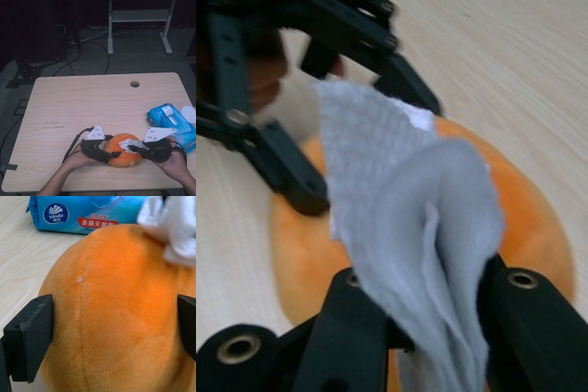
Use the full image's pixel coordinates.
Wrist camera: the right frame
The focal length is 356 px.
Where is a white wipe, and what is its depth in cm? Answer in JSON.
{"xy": [406, 213], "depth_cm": 7.6}
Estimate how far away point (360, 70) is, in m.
0.324
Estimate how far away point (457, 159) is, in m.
0.078
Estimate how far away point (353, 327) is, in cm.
6.1
